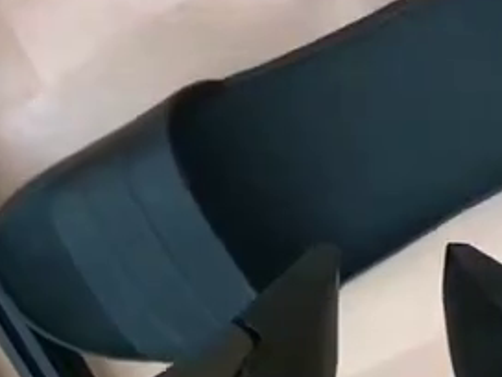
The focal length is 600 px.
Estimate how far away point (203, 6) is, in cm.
26.1
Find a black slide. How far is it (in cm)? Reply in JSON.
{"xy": [340, 146], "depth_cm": 23.1}
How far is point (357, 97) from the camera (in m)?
0.229
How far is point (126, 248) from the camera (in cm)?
21.7
